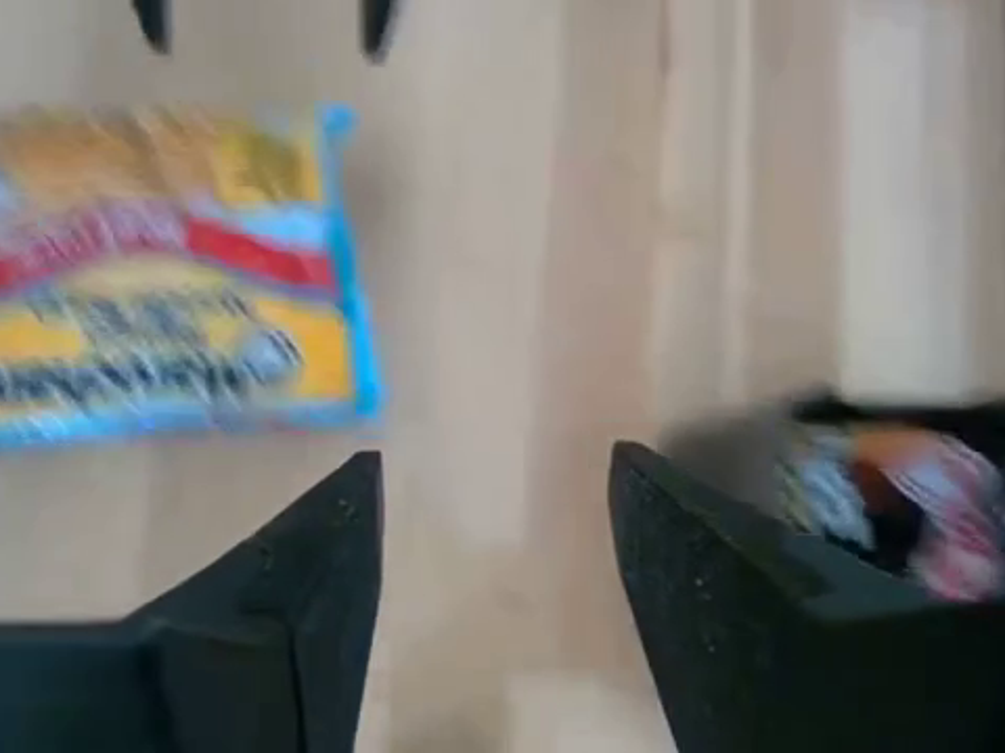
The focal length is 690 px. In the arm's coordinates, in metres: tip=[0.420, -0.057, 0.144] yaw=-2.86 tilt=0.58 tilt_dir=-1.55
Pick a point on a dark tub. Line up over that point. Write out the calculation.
Dark tub: at (926, 523)
Going straight down, the gripper lands at: (378, 505)
Gap right in the picture ≈ 0.133 m
Gap up in the picture ≈ -0.005 m
Picture right, in the arm's axes = (cos(yaw), sin(yaw)) = (cos(-2.86), sin(-2.86)) = (-0.961, -0.278)
Picture up, in the arm's axes = (-sin(yaw), cos(yaw)) = (0.278, -0.961)
Move = gap right × picture right + gap up × picture up = 0.133 × (-0.961, -0.278) + (-0.005) × (0.278, -0.961) = (-0.129, -0.032) m
Goal = tip + move = (0.420, -0.057) + (-0.129, -0.032) = (0.291, -0.089) m
Distance to move = √((-0.129)² + (-0.032)²) = 0.133 m
Lined up before the move (within 0.02 m)? 0.133 ≥ 0.02, so no
